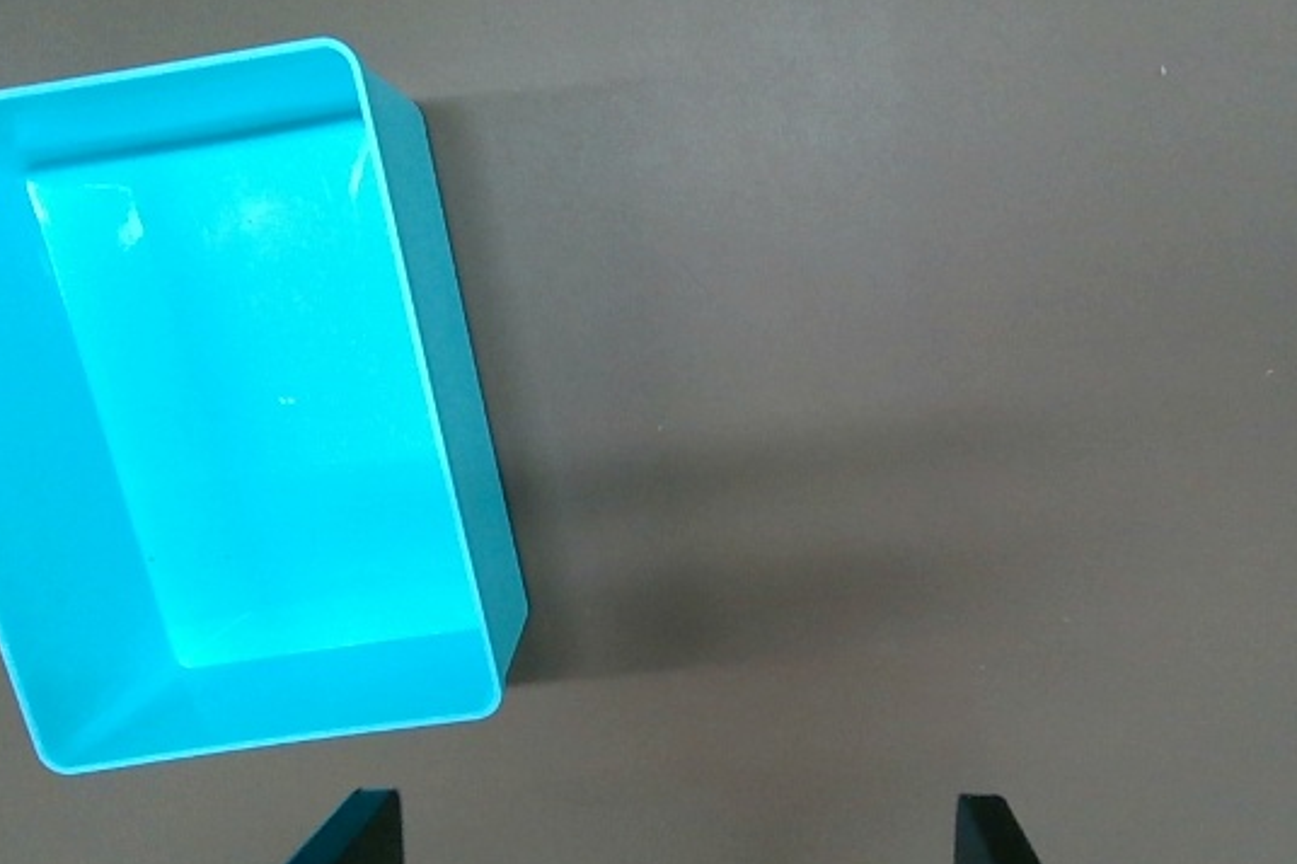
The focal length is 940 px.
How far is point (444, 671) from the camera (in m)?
0.506
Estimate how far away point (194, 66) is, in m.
0.397
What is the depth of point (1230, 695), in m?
0.570
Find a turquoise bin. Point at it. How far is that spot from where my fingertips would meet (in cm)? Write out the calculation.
Where the fingertips would meet: at (684, 815), depth ≈ 16.4 cm
Turquoise bin: at (238, 540), depth ≈ 54.8 cm
Ahead = object depth − fingertip depth = 54.8 − 16.4 = 38.4 cm
Right of the fingertips ≈ -28.7 cm
Down from the fingertips ≈ -1.5 cm
Straight-line distance = √(ahead² + right² + down²) = √(38.4² + (-28.7)² + (-1.5)²) = 48.0 cm
